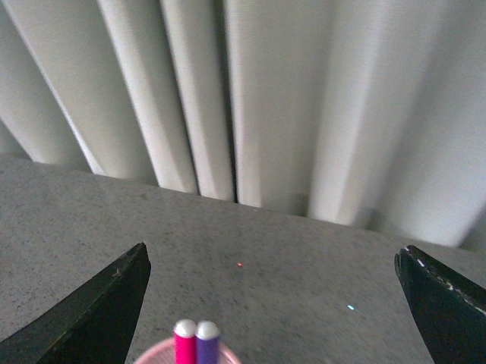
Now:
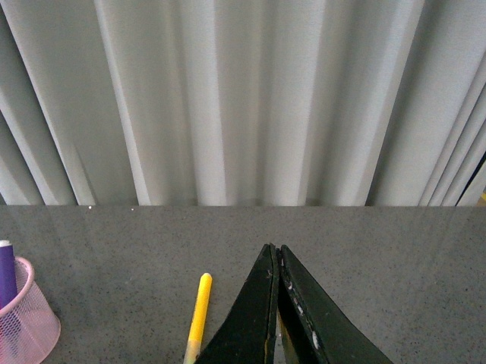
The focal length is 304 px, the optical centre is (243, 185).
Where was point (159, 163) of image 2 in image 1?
[366, 174]
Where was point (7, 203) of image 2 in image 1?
[161, 186]
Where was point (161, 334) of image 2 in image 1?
out of view
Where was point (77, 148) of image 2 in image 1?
[261, 141]
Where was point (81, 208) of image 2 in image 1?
[244, 210]
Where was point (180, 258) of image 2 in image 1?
[401, 345]
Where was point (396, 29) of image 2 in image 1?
out of view
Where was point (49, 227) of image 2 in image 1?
[210, 234]
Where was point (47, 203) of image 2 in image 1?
[204, 194]
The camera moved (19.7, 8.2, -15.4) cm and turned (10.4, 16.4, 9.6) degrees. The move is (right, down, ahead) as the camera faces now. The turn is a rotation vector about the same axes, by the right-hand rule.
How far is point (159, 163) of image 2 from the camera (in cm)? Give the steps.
Match in image 1: (366, 174)
Lens distortion: small
Corrected for the turn = (366, 174) rotated by (-10.4, -16.4, -9.6) degrees = (275, 216)
Disparity in x = 275 - 159 = 116 px
Pixels from centre = 275 - 243 = 32 px
Depth = (focal length · move right - pixels from centre · move ahead) / disparity = (304 · 19.7 - 32 · (-15.4)) / 116 = (5988.8 - (-492.8)) / 116 = 6481.6 / 116 = 55.9 cm
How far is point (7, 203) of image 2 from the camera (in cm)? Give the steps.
Match in image 1: (161, 186)
Lens distortion: small
Corrected for the turn = (161, 186) rotated by (-10.4, -16.4, -9.6) degrees = (60, 270)
Disparity in y = 270 - 203 = 67 px
Pixels from centre = 270 - 185 = 85 px
Depth = (focal length · move down - pixels from centre · move ahead) / disparity = (304 · 8.2 - 85 · (-15.4)) / 67 = (2492.8 - (-1309)) / 67 = 3801.8 / 67 = 56.7 cm
